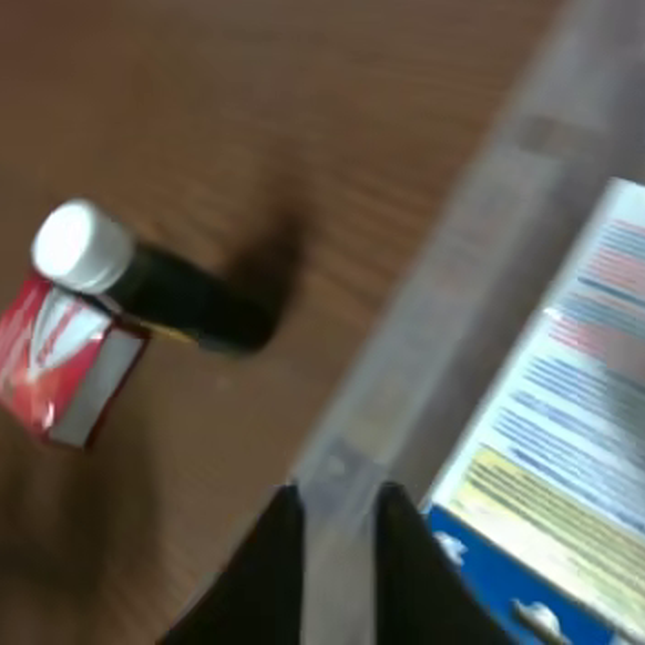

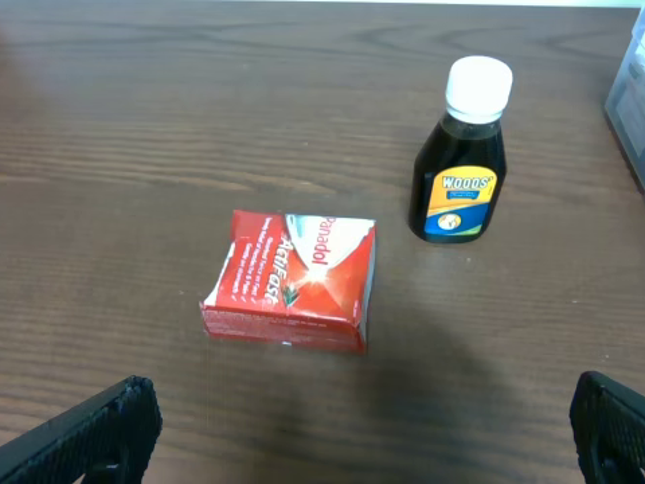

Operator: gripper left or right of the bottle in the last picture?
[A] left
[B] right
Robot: A
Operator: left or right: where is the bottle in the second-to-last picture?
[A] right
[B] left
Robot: B
